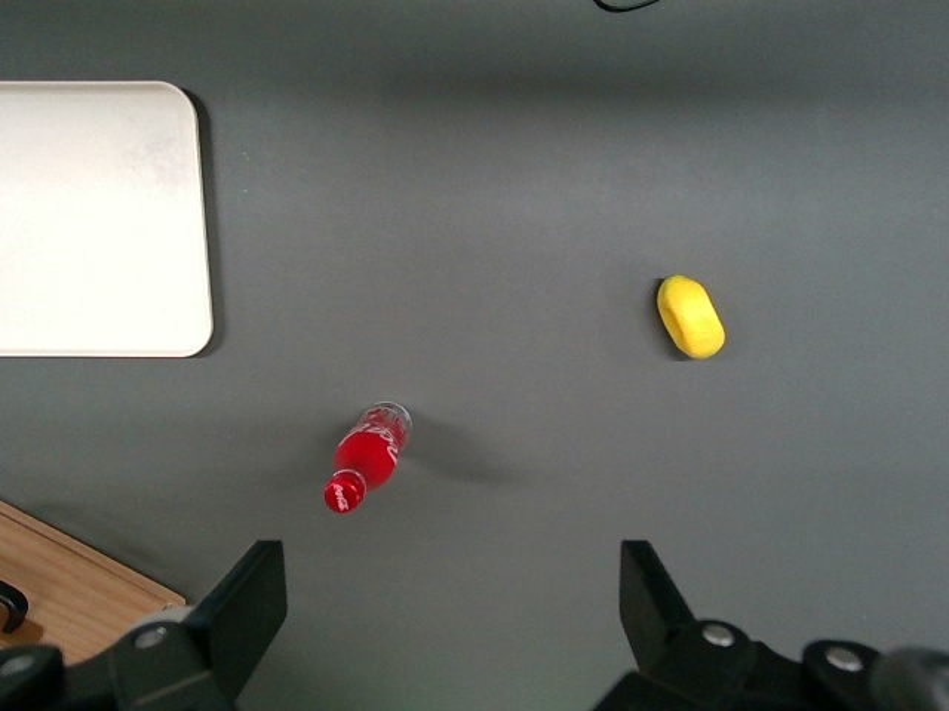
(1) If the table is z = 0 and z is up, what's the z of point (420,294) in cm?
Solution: 0.0
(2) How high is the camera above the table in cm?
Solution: 58.5
